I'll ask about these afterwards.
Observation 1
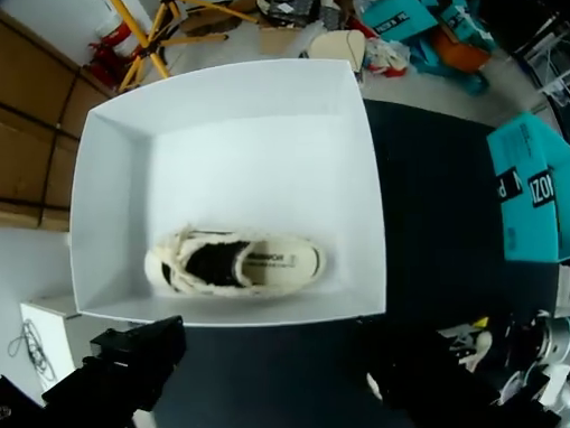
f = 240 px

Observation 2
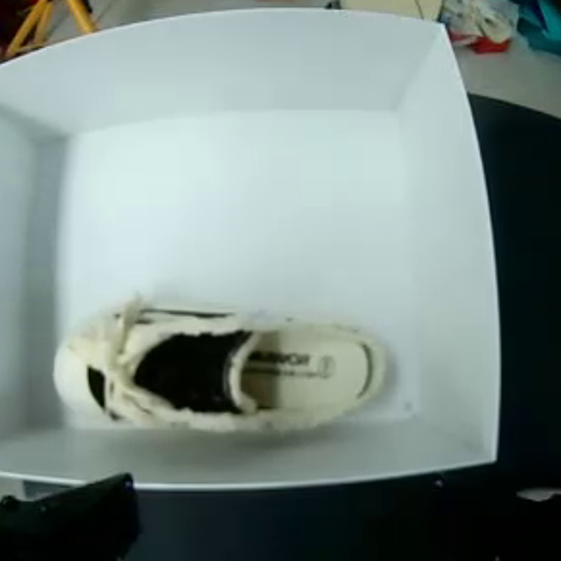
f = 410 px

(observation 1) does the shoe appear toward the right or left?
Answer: left
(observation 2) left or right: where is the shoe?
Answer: left
